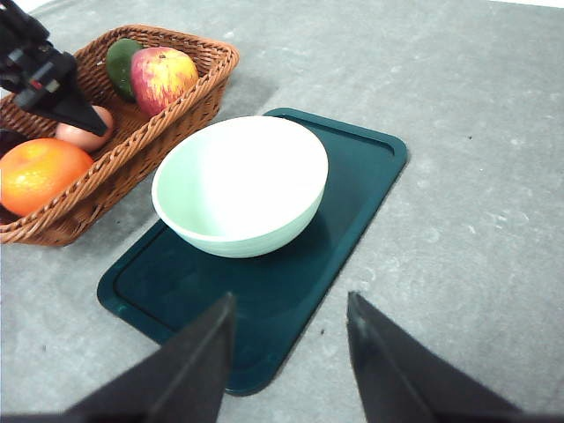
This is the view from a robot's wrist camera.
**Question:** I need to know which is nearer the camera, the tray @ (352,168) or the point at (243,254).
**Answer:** The point at (243,254).

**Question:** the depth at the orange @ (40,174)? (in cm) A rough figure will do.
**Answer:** 32 cm.

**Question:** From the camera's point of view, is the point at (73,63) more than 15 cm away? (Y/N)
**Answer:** Y.

